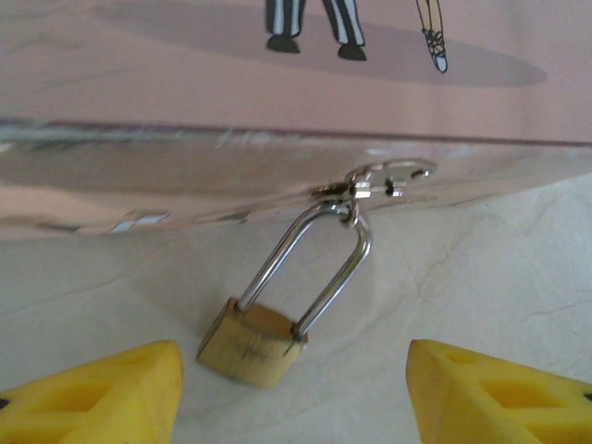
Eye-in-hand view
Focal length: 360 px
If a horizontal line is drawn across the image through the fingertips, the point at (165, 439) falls below it.
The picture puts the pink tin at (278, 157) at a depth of 0.066 m.
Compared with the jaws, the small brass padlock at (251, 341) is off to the left.
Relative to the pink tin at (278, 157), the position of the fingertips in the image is lower.
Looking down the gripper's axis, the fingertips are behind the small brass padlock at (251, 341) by 0.020 m.
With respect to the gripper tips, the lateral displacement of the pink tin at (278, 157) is 0.003 m to the left.
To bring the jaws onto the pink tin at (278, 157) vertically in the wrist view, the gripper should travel 0.054 m up.
